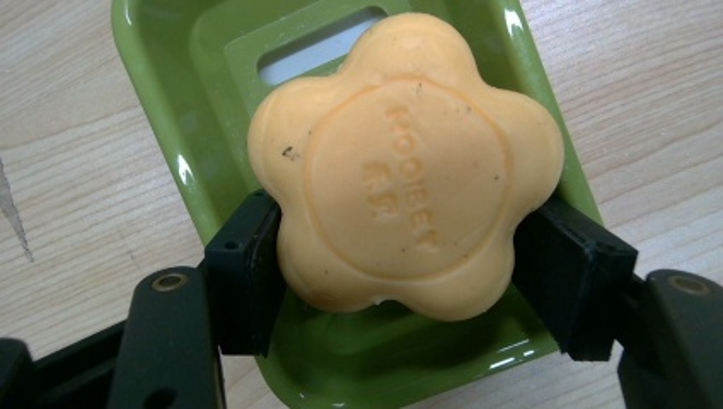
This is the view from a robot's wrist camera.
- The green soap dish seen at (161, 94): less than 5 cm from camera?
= no
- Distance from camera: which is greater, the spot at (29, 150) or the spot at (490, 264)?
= spot at (29, 150)
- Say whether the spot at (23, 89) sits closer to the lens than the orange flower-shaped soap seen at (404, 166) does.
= no
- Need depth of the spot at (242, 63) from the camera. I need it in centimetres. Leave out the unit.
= 12
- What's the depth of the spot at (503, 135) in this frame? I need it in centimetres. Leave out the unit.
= 6
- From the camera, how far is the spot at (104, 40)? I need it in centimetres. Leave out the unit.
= 13
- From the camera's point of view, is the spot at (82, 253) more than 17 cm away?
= no
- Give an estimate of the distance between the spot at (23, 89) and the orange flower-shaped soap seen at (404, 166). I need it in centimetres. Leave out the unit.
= 15
